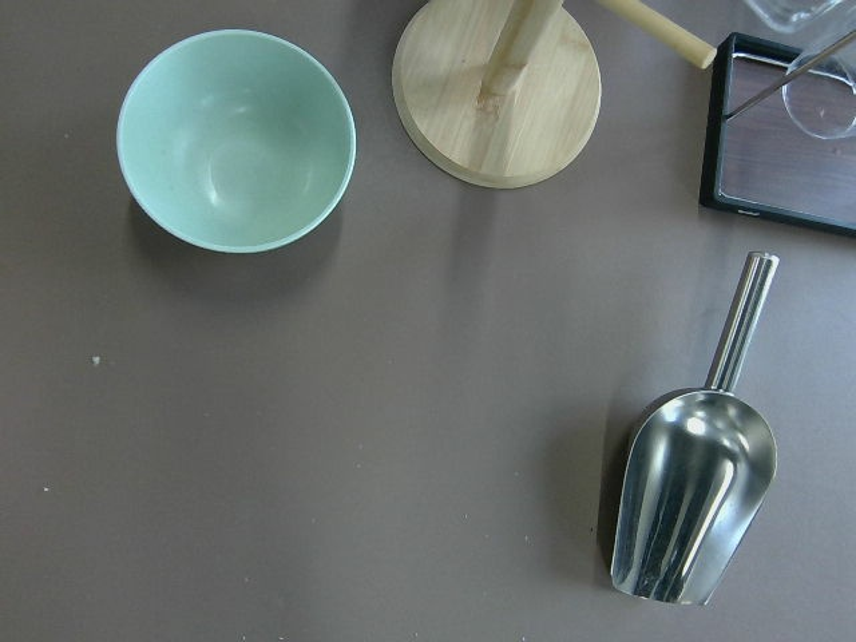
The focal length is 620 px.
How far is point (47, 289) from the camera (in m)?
0.39
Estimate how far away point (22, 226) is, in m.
0.39
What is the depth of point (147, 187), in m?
0.36
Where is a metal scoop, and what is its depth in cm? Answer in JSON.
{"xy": [700, 471], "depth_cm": 40.8}
